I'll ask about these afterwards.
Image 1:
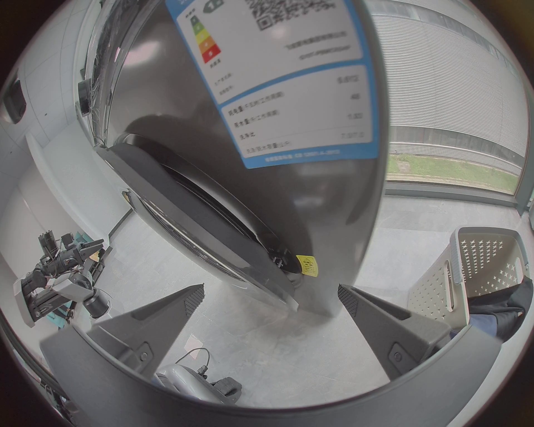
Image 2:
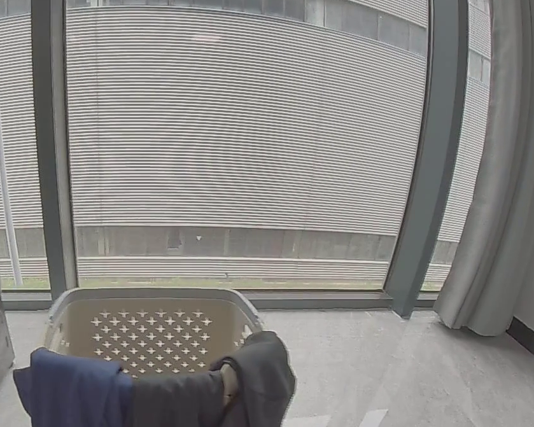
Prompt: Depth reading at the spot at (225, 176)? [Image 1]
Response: 0.092 meters

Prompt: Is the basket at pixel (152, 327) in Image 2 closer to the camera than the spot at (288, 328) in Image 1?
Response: no

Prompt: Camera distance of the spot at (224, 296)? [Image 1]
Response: 0.650 meters

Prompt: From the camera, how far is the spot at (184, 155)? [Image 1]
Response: 0.093 meters

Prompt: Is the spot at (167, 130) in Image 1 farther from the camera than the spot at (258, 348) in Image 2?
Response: no

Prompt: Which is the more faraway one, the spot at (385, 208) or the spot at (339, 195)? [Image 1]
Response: the spot at (385, 208)

